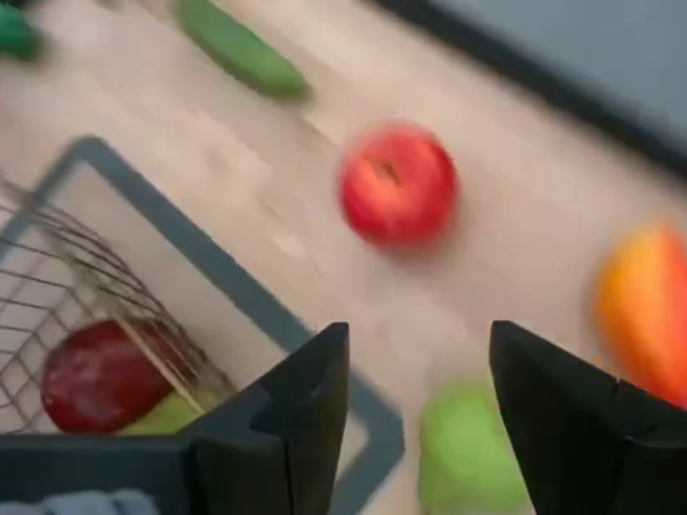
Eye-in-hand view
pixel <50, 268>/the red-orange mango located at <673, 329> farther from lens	pixel <50, 268>
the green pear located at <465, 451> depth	0.240 m
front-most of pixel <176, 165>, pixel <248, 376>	pixel <248, 376>
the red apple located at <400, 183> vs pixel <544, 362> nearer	pixel <544, 362>
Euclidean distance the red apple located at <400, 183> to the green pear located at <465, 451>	0.153 m
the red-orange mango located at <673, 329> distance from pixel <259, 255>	0.281 m
